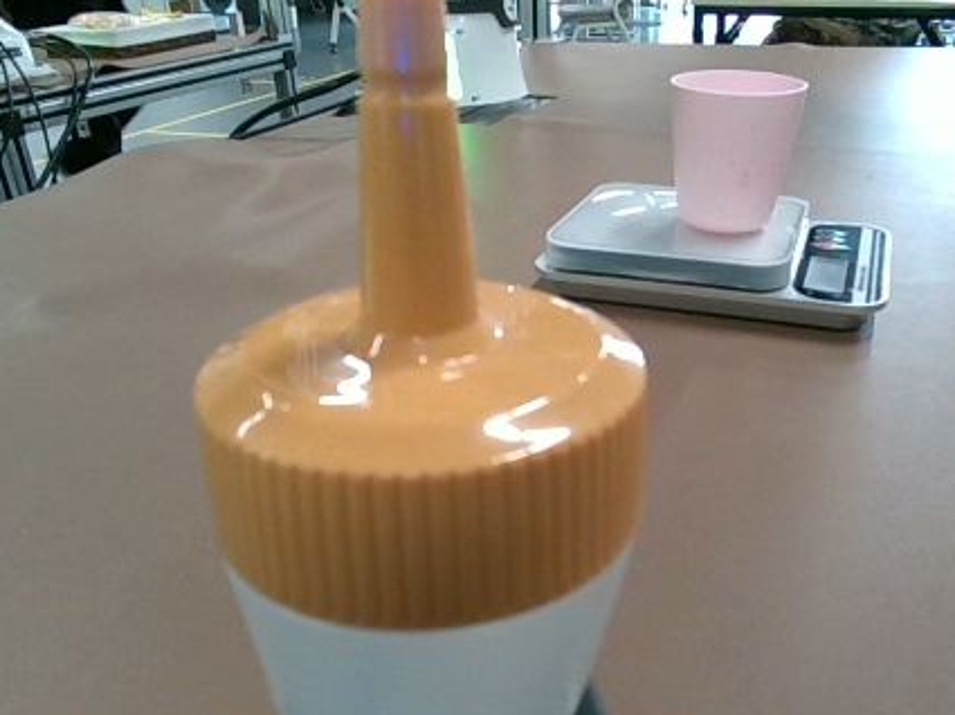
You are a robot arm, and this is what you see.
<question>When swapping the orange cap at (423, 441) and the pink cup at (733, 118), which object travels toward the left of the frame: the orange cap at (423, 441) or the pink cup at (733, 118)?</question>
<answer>the pink cup</answer>
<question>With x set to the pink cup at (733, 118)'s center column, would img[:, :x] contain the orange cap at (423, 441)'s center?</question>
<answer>yes</answer>
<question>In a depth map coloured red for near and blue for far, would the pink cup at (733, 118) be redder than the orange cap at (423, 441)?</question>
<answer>no</answer>
